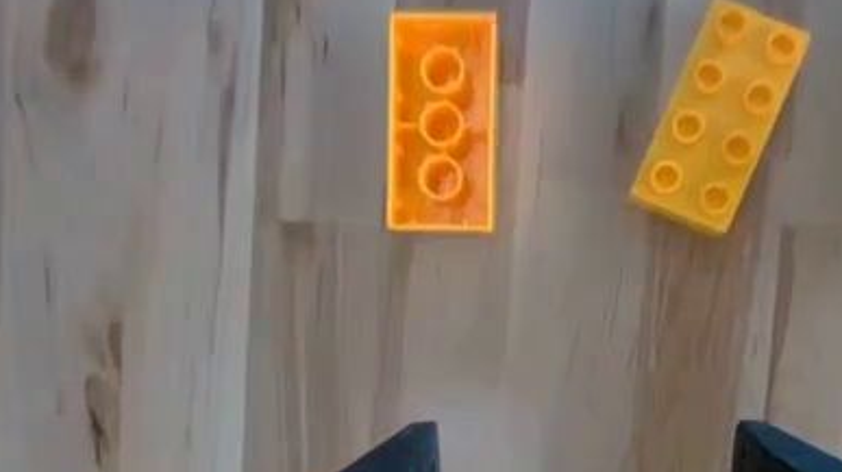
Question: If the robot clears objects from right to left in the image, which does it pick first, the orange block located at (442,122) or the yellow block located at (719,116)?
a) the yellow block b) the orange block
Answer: a

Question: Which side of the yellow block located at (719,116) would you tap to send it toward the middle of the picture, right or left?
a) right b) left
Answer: a

